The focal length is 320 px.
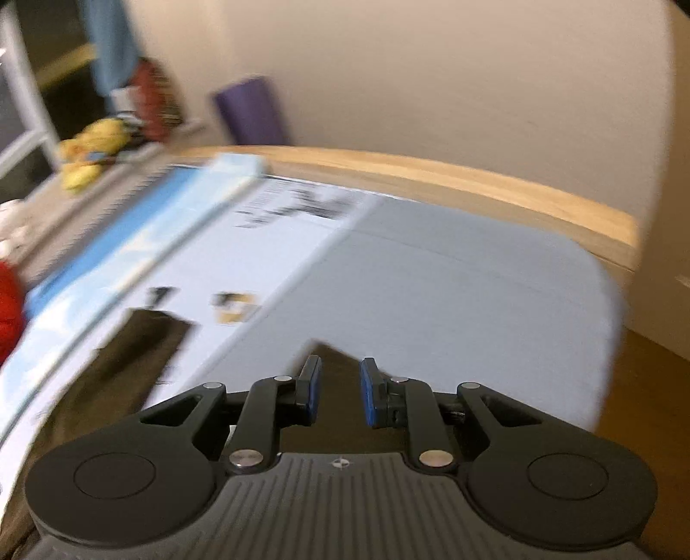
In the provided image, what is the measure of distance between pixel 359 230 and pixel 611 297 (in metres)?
0.352

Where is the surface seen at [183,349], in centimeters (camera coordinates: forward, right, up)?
(38.4, -20.6, -7.9)

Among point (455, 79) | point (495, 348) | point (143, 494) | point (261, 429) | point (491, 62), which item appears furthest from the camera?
point (455, 79)

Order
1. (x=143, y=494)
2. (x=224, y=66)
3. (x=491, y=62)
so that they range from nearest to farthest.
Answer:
(x=143, y=494)
(x=491, y=62)
(x=224, y=66)

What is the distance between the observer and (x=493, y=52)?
0.521 metres

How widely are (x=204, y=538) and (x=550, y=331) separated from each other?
0.328 m

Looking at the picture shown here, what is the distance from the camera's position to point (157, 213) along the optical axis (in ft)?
2.560

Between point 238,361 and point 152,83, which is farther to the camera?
point 152,83

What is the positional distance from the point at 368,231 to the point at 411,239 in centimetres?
6.7

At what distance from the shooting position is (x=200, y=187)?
75.0 centimetres

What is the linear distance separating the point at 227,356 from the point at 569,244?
450 mm

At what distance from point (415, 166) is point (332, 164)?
0.526 feet

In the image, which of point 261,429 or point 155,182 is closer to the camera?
point 261,429

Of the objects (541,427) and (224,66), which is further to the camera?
(224,66)

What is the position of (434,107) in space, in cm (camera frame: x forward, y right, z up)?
(73.7, 25.3, 48.8)

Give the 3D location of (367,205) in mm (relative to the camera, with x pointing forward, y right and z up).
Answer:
(500, 43, 134)

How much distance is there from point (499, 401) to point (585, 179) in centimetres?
76.6

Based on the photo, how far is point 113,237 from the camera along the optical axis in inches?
31.08

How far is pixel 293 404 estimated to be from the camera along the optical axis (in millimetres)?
90

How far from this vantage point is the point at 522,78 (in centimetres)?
52.1

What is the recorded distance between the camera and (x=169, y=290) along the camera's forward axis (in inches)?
19.40

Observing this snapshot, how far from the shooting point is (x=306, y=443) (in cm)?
25.7

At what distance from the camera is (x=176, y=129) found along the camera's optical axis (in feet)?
3.653
